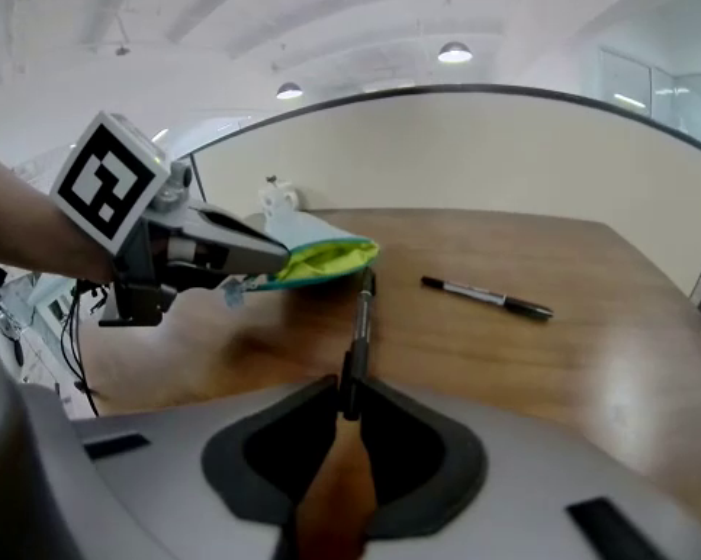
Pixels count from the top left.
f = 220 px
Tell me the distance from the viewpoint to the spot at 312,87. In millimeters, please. Somewhere near 4129 mm.
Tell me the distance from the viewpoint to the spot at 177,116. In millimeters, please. Somewhere near 2973 mm.
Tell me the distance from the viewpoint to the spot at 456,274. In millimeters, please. Somewhere near 253 mm.
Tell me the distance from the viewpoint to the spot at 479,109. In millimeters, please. Somewhere near 330 mm.
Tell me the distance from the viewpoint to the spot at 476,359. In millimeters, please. Somewhere near 156 mm.
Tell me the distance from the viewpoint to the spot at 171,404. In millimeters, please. Somewhere near 149 mm.
